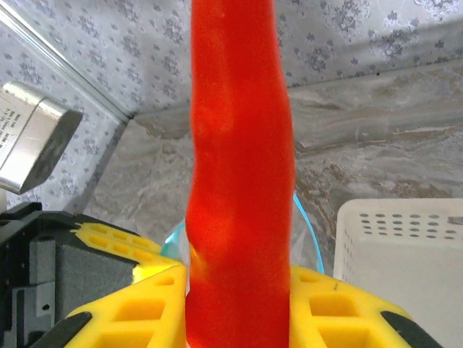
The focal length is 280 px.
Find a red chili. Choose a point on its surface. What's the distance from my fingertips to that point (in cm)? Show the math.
Where the fingertips would meet: at (235, 281), depth ≈ 9.3 cm
Red chili: at (240, 204), depth ≈ 5.8 cm
Ahead = object depth - fingertip depth = 5.8 - 9.3 = -3.5 cm
Right of the fingertips ≈ 0.1 cm
Down from the fingertips ≈ -2.9 cm
Distance = sqrt(ahead^2 + right^2 + down^2) = sqrt((-3.5)^2 + 0.1^2 + (-2.9)^2) = 4.5 cm
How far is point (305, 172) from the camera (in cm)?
42.5
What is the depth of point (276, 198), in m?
0.060
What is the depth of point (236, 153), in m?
0.056
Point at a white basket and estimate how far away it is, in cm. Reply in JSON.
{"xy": [399, 246], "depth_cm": 31.7}
